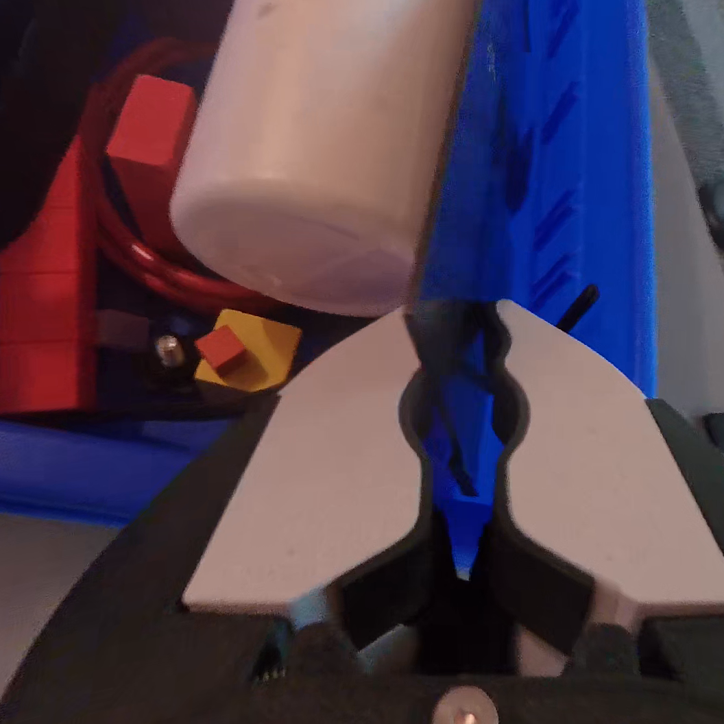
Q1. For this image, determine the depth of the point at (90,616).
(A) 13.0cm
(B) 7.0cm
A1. (B) 7.0cm

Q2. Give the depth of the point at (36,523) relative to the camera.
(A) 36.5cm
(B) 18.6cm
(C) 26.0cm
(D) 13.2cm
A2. (B) 18.6cm

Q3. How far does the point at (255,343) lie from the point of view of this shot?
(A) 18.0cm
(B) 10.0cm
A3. (A) 18.0cm

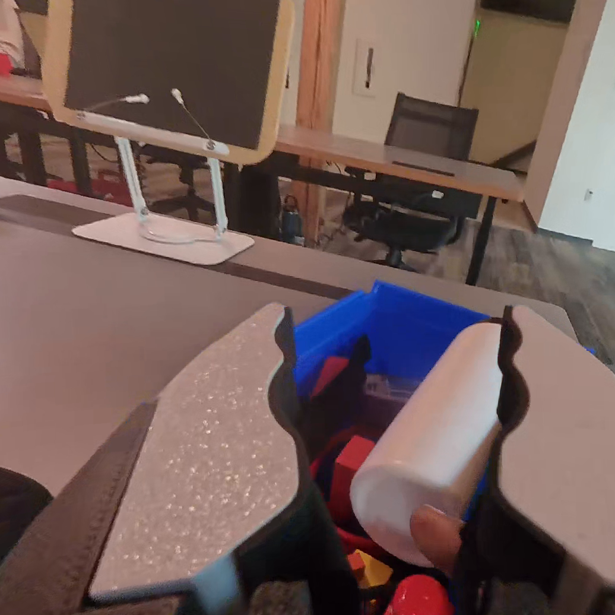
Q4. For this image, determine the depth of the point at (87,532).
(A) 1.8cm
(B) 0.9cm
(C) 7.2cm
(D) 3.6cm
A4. (C) 7.2cm

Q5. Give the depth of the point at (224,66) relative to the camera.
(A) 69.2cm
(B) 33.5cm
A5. (A) 69.2cm

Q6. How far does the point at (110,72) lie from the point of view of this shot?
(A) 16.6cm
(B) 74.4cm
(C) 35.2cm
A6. (B) 74.4cm

